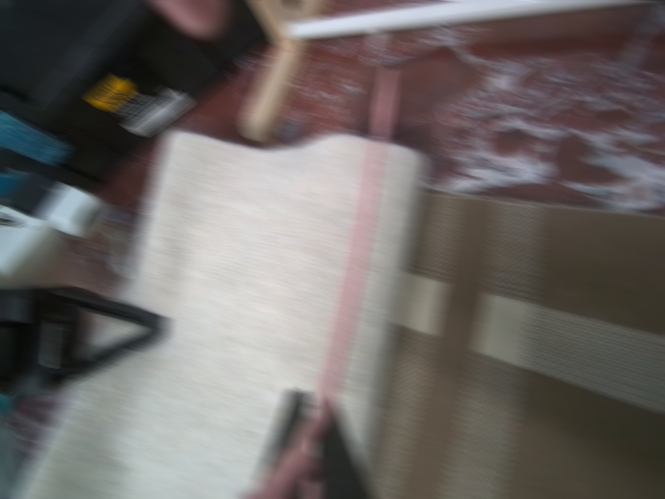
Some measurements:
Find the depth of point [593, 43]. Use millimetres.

The distance from the camera to point [593, 43] is 192 mm.

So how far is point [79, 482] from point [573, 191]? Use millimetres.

From point [79, 482] to point [573, 191] it is 353 mm.

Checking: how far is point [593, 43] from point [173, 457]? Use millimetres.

The direct distance between point [593, 43] and point [173, 457] works out to 364 mm.

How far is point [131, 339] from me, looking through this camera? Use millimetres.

Point [131, 339] sits 196 mm from the camera.

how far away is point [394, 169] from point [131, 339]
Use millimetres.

The vector from point [131, 339] to point [394, 169] has a length of 216 mm.

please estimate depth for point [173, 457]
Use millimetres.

Along the camera's viewing axis, point [173, 457] is 171 mm out.

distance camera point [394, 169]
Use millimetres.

Point [394, 169] sits 174 mm from the camera.

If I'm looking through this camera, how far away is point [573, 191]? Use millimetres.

Looking through the camera, point [573, 191] is about 175 mm away.

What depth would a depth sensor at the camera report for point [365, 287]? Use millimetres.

Point [365, 287] has a depth from the camera of 163 mm.

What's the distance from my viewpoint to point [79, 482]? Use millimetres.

By my estimate, point [79, 482] is 172 mm from the camera.

